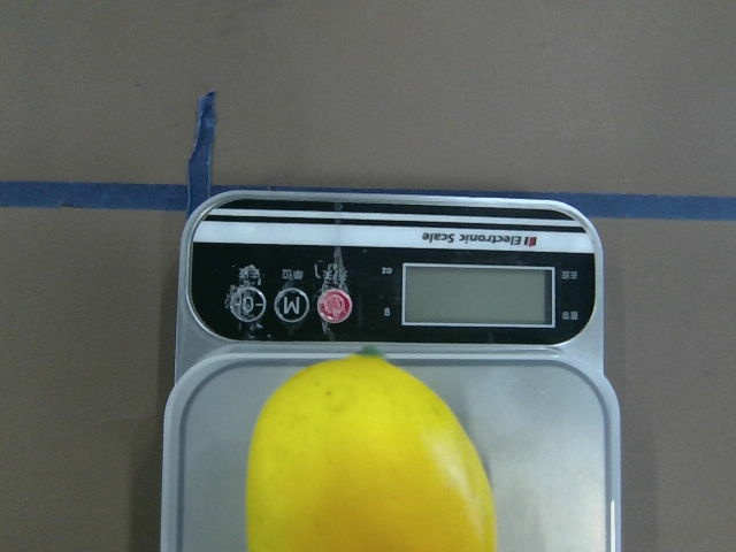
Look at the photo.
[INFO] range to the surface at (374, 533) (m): 0.125
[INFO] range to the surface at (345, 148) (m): 0.207
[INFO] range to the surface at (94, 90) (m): 0.200
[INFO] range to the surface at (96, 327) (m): 0.196
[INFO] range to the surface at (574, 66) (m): 0.215
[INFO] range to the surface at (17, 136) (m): 0.197
